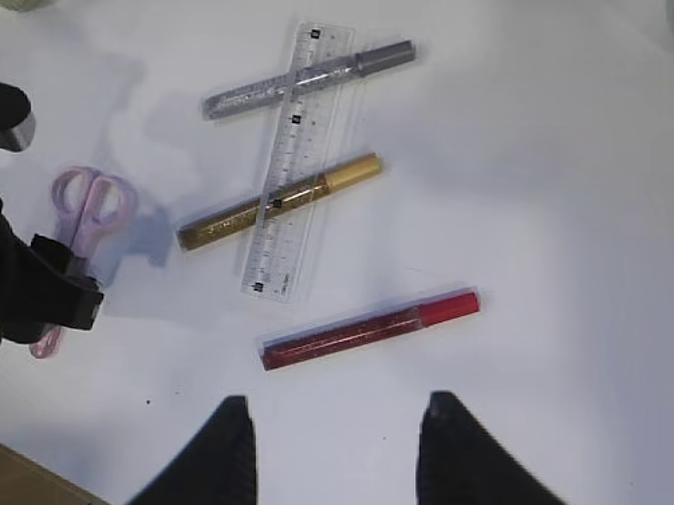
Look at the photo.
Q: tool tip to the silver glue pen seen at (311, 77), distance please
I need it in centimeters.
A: 30.0 centimeters
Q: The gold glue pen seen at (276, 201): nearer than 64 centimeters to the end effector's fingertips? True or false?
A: True
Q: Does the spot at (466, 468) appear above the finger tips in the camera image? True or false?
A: False
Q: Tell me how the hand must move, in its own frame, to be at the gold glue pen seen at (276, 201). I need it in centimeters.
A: Left by 2.8 centimeters / down by 4.7 centimeters / forward by 27.1 centimeters
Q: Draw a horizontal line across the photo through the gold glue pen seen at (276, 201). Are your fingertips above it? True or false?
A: False
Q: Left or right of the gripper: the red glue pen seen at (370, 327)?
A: Right
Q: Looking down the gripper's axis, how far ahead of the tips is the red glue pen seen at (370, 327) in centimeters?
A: 22.9 centimeters
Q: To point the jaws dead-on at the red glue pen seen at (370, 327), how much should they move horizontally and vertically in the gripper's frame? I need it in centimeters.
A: Right by 2.5 centimeters / down by 11.0 centimeters
